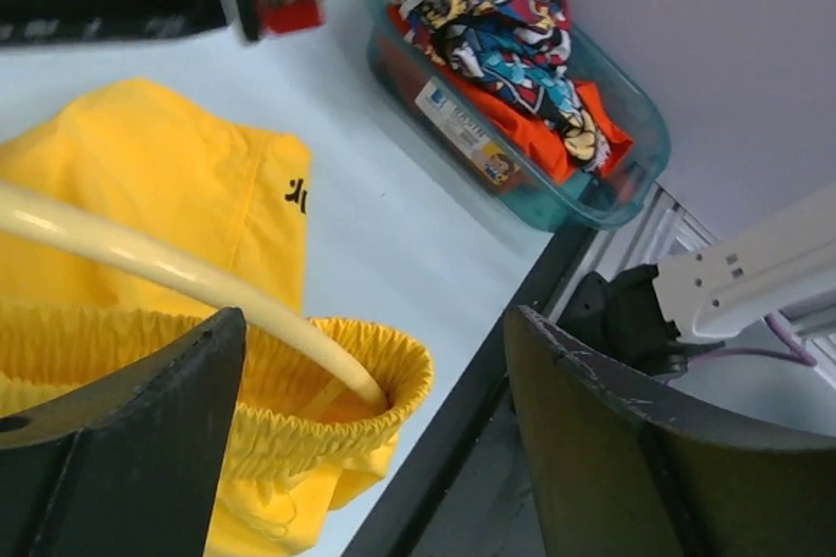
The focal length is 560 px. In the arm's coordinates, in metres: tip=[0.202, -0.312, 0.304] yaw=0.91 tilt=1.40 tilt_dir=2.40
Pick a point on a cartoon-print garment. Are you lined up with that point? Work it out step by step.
Cartoon-print garment: pixel (488, 16)
Spot straight below the gripper: (210, 470)
Gap right in the image: about 0.173 m
Gap up in the image: about 0.371 m
Image right, in the arm's axes = (cos(yaw), sin(yaw)) = (cos(0.91), sin(0.91)) = (0.614, 0.790)
Image up, in the arm's axes = (-sin(yaw), cos(yaw)) = (-0.790, 0.614)
Move = gap right * image right + gap up * image up = 0.173 * (0.614, 0.790) + 0.371 * (-0.790, 0.614) = (-0.187, 0.364) m
Goal = tip + move = (0.202, -0.312) + (-0.187, 0.364) = (0.015, 0.052) m
Length of the move = sqrt((-0.187)^2 + 0.364^2) = 0.409 m
Lined up (within 0.02 m)? 0.409 >= 0.02, so no
